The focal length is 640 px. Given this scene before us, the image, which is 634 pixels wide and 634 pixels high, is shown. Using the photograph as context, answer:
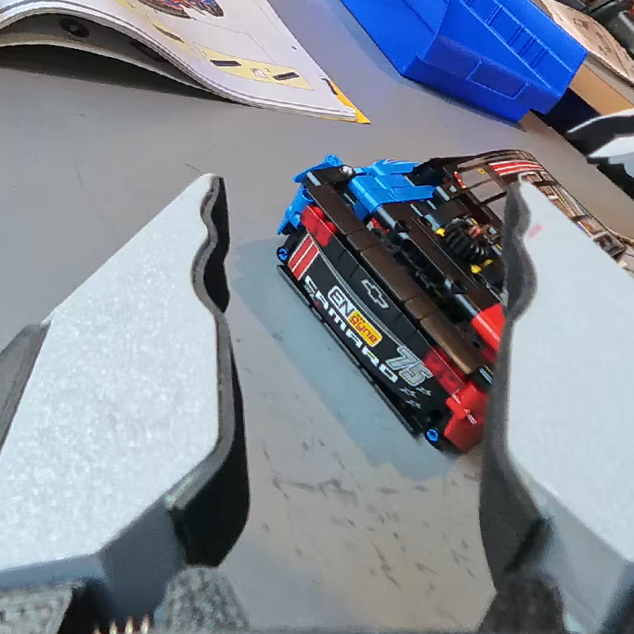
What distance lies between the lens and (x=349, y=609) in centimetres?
18.5

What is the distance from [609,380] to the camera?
0.264 ft

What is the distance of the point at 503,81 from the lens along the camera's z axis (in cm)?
58.5

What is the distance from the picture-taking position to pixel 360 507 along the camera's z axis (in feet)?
0.69

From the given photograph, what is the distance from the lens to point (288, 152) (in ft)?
1.14
